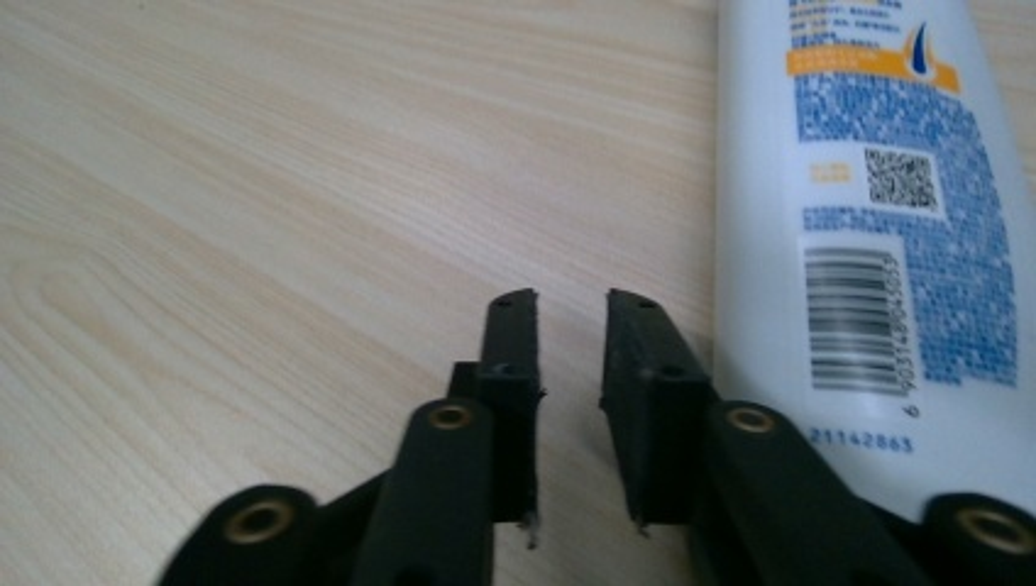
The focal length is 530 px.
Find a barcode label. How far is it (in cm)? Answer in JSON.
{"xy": [861, 360], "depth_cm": 9.1}
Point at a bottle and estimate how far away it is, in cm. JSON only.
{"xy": [875, 211], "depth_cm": 9.7}
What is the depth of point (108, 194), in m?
0.17
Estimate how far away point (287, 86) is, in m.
0.18
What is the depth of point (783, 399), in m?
0.10
